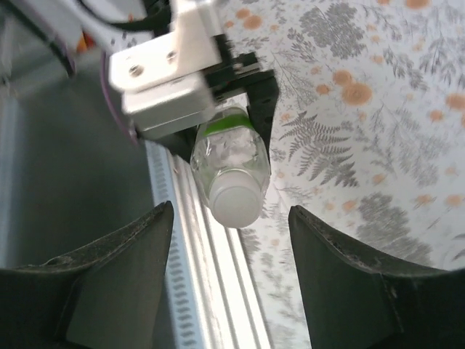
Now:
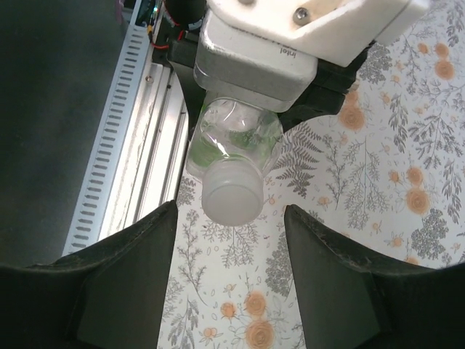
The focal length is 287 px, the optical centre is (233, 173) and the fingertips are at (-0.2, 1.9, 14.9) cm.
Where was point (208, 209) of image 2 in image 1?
[219, 218]
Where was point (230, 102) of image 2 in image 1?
[203, 140]
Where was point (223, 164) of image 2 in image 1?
[216, 181]
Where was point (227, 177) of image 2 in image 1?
[219, 186]
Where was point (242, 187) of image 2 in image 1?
[233, 187]
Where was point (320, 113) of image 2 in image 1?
[271, 101]
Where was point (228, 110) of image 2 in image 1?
[204, 146]
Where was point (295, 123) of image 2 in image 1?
[272, 123]
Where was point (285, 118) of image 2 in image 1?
[258, 123]
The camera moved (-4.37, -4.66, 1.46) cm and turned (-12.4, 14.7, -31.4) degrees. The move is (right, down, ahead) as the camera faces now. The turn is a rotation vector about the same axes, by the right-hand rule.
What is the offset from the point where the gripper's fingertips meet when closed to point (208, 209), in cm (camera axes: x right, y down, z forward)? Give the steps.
Same point in image 1: (219, 218)
Lens distortion: small
Without the rotation = (219, 218) rotated by (12.4, -14.7, 31.4) degrees = (141, 124)
Parallax in y = 124 - 209 = -85 px
Pixels from centre = 124 - 173 = -49 px
Depth = (focal length * move down - pixels from centre * move ahead) / parallax = (287 * (-4.66) - (-49) * 1.46) / (-85) = (-1337.42 - (-71.54)) / (-85) = -1265.88 / (-85) = 14.9 cm
Right of the camera = (x - centre x) * depth / focal length = (208 - 233) * 14.9 / 287 = -1.3 cm
Down from the camera = (y - centre y) * depth / focal length = (209 - 173) * 14.9 / 287 = 1.9 cm
Offset = (right, down, depth) - fingertips = (-1.3, 1.9, 14.9) - (-0.2, 1.9, 14.9) = (-1.1, 0.0, 0.0) cm
Between the fingers? yes
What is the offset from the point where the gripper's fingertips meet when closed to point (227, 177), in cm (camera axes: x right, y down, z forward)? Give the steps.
Same point in image 1: (219, 186)
Lens distortion: small
Without the rotation = (219, 186) rotated by (12.4, -14.7, 31.4) degrees = (158, 95)
Parallax in y = 95 - 177 = -82 px
Pixels from centre = 95 - 173 = -78 px
Depth = (focal length * move down - pixels from centre * move ahead) / parallax = (287 * (-4.66) - (-78) * 1.46) / (-82) = (-1337.42 - (-113.88)) / (-82) = -1223.54 / (-82) = 14.9 cm
Right of the camera = (x - centre x) * depth / focal length = (227 - 233) * 14.9 / 287 = -0.3 cm
Down from the camera = (y - centre y) * depth / focal length = (177 - 173) * 14.9 / 287 = 0.2 cm
Offset = (right, down, depth) - fingertips = (-0.3, 0.2, 14.9) - (-0.2, 1.9, 14.9) = (-0.1, -1.7, 0.0) cm
Between the fingers? maybe
